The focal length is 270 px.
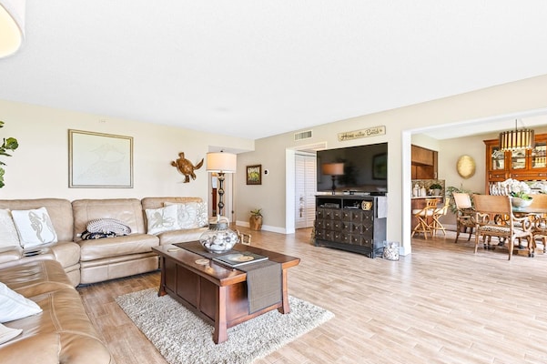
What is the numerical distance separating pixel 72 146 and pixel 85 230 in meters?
1.70

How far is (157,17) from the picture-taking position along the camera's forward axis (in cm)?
200

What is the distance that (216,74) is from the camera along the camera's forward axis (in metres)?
2.97

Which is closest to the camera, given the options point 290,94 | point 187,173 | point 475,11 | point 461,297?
point 475,11

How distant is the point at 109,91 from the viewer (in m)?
3.46

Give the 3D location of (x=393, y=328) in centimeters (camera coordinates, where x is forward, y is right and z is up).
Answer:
(211, 93, -114)

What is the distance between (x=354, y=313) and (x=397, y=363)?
2.18 feet

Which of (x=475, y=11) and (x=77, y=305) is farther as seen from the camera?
(x=475, y=11)

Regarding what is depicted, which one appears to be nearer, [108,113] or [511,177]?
[108,113]

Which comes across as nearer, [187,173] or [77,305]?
[77,305]

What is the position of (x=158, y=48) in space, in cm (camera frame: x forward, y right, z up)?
(243, -103, 120)

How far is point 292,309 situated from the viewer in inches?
92.6

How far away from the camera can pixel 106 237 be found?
10.5ft

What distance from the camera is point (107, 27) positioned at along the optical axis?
211cm

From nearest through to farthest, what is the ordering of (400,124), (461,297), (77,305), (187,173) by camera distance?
(77,305) → (461,297) → (400,124) → (187,173)

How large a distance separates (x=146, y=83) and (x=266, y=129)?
296 cm

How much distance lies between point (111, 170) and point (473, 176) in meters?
8.01

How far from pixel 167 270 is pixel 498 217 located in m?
6.07

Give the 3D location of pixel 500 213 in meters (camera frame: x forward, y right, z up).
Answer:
(4.29, 3.55, -0.49)

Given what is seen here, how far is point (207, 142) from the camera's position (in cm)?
598

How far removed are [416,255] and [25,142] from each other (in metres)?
6.20

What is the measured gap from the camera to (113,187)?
4.65 m

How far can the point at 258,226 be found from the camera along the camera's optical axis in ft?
22.3
